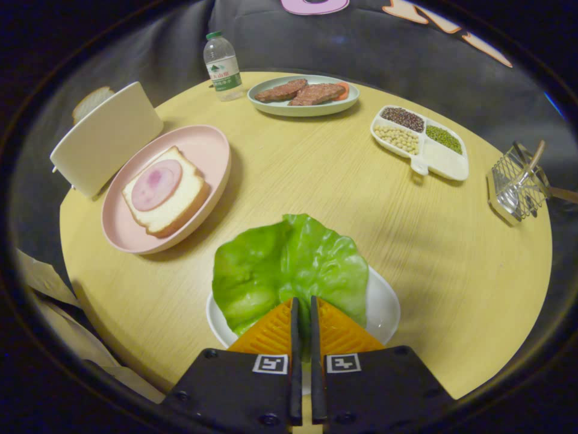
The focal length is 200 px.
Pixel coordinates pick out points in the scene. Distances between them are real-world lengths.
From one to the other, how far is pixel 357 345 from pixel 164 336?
186mm

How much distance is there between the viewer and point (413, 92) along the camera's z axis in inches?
13.49

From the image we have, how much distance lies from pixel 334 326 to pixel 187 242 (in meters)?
0.163

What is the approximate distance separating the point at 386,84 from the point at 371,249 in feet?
1.782

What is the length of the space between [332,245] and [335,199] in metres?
0.062

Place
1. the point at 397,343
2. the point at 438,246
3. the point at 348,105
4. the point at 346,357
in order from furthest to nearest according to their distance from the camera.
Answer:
the point at 348,105
the point at 438,246
the point at 397,343
the point at 346,357

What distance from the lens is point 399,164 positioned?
210 millimetres

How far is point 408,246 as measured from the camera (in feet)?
0.532

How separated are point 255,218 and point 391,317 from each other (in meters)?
0.159

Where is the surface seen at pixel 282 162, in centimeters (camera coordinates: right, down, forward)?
(-0.9, -7.4, 22.7)

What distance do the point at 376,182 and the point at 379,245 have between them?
0.082m

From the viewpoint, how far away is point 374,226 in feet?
0.578

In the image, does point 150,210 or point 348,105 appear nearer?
point 150,210

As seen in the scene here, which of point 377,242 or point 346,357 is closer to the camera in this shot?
point 346,357

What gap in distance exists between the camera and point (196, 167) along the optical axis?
0.208 m

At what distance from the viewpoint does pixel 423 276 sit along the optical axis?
14.5cm

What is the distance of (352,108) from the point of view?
0.278 metres

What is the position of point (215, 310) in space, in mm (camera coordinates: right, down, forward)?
(-61, 85, 136)

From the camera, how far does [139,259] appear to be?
0.178m

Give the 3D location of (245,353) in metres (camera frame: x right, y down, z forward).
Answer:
(-0.022, 0.069, 0.067)

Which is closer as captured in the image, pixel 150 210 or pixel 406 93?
pixel 150 210

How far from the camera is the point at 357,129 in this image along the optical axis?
0.247 meters

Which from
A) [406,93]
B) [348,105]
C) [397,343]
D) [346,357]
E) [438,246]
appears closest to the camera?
[346,357]
